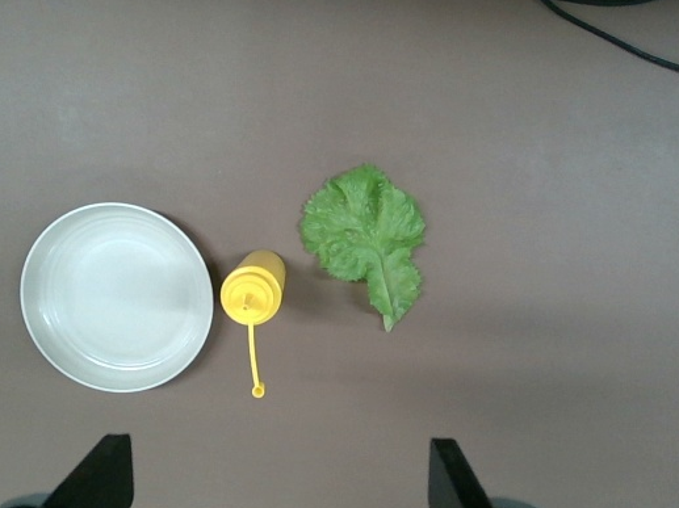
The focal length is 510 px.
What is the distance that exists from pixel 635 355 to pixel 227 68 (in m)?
0.528

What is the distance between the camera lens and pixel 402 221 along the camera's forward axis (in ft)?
1.685

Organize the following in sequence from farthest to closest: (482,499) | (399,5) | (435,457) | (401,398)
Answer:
(401,398) → (399,5) → (435,457) → (482,499)

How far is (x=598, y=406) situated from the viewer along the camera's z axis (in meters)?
0.565

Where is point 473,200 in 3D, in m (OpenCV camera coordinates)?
(0.139, -0.056, 0.536)

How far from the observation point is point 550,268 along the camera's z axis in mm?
546

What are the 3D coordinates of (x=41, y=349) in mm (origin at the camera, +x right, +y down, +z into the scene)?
(-308, 99, 508)

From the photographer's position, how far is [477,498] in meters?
0.115

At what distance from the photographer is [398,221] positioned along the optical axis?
514 mm

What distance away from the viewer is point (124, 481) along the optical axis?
0.141 metres

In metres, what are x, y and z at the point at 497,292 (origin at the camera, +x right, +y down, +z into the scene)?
(0.167, 0.041, 0.547)

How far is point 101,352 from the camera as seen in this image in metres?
0.529

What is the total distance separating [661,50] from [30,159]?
0.653 meters

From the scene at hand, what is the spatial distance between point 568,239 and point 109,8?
1.724ft

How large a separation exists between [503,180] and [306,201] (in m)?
0.205

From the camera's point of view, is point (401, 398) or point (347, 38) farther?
point (401, 398)

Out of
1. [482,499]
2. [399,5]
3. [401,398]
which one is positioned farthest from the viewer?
[401,398]

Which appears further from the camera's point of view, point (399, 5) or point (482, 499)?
point (399, 5)

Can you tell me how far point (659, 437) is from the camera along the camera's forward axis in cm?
57.2

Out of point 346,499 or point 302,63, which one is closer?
point 302,63

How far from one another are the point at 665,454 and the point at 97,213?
66.9 cm

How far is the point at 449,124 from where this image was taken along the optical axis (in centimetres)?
52.6

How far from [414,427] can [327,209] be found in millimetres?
258
